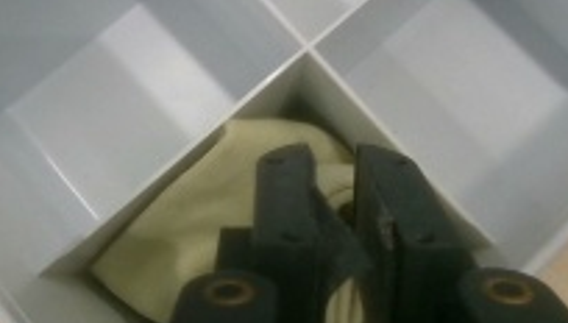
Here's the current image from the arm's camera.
Q: How far into the scene is the point at 413,151, counting from the camera (cm)? Tell me briefly.
A: Approximately 18.6 centimeters.
Q: Judging from the image, how far is the point at 288,240 from the point at 1,112 (cm)? Tell me briefly.
A: Approximately 14.0 centimeters.
Q: Range to the point at 494,157 (cm)? Tell me briefly.
A: The depth is 18.6 centimeters.
Q: How much distance separates the camera from the point at 293,40 (cm)? Tell me briefly.
A: About 13.5 centimeters from the camera.
Q: From the camera, how far is the point at 204,98 (cm)? Tell me briefly.
A: 18.9 centimeters or so.
